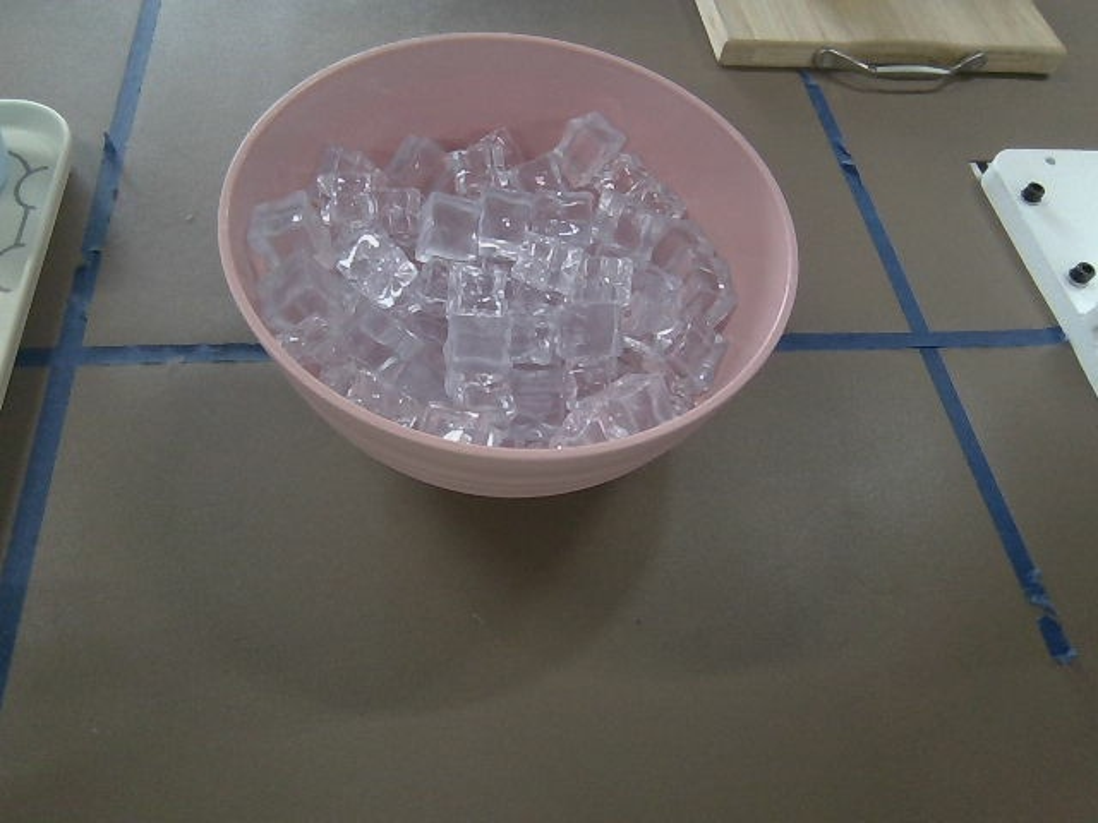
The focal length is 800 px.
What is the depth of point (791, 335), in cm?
39.0
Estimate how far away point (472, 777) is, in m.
0.270
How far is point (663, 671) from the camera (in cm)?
29.6
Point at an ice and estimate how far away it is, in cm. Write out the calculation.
Position in the image: (448, 218)
Edge pixels: (446, 257), (449, 195)
Size in pixels = √((449 - 446)² + (257 - 195)²) = 62 px
True size ≈ 2.5 cm
Depth = focal length · true size / size in pixels = 800 · 2.5 / 62 = 32.3 cm
